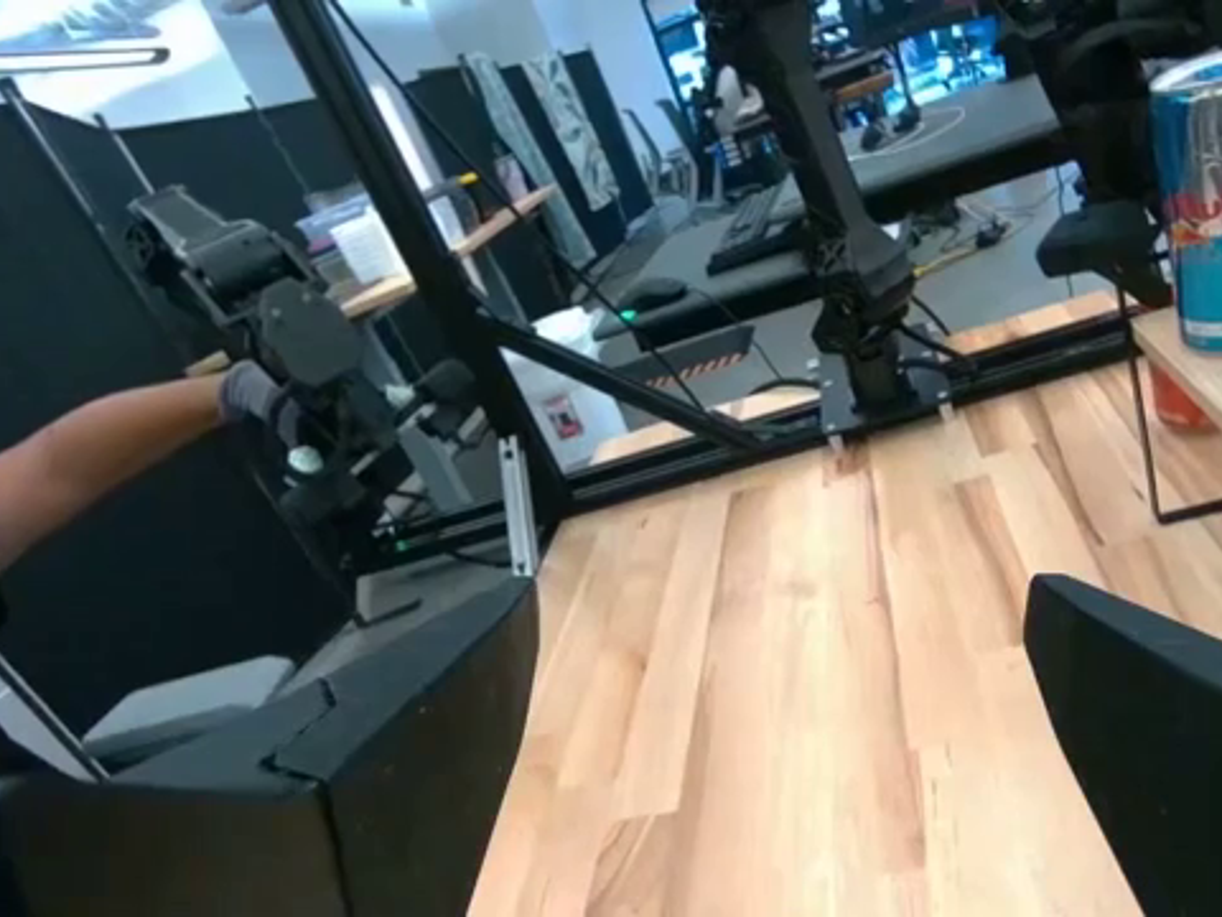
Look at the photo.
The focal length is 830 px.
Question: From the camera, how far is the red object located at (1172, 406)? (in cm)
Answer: 58.8 cm

